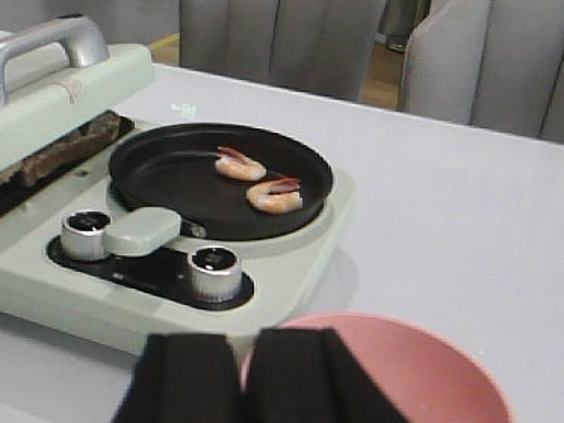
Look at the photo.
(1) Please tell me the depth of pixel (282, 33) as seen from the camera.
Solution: 183.2 centimetres
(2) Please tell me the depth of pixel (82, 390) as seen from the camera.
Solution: 43.2 centimetres
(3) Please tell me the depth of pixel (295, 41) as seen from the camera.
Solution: 182.4 centimetres
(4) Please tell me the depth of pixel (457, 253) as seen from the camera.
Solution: 63.0 centimetres
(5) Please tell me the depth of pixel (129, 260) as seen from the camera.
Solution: 44.6 centimetres
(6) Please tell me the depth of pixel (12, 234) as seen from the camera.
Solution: 46.0 centimetres
